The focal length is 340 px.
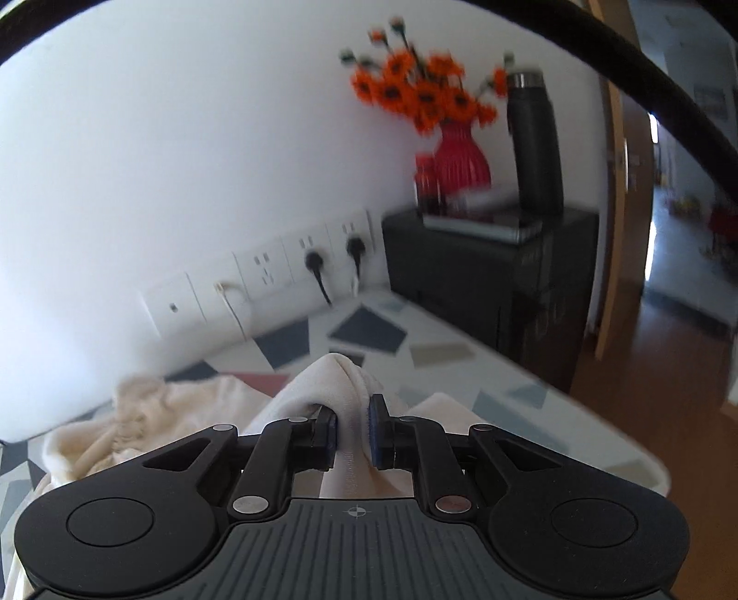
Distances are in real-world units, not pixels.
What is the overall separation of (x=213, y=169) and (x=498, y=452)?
549 millimetres

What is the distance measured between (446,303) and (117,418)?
0.511 meters

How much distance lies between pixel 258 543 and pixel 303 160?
0.585m

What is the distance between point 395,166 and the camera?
2.027 ft

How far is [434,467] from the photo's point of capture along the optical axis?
69mm

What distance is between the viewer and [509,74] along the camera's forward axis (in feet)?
1.431

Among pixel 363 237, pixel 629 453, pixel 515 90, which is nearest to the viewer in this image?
pixel 629 453

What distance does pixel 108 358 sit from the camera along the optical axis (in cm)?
49.0

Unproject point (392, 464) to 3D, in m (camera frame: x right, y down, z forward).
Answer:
(0.011, 0.039, 0.089)

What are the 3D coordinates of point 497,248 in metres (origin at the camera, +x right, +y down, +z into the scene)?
(0.184, -0.095, 0.407)

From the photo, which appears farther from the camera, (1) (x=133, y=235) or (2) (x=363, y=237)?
(2) (x=363, y=237)

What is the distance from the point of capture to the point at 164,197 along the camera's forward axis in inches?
17.92

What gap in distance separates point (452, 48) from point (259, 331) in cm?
73.1

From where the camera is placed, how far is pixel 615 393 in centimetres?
115.7

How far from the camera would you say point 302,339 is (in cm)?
57.0

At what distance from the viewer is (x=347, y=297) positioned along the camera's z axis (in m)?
0.668

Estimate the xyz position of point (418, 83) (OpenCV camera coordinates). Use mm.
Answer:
(103, -380, 447)

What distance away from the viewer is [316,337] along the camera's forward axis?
568 mm

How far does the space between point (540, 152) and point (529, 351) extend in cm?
33.0

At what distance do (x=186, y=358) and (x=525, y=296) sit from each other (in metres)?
0.556

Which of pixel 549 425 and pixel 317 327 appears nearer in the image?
pixel 549 425

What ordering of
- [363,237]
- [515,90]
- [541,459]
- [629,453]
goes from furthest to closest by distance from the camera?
[363,237], [515,90], [629,453], [541,459]
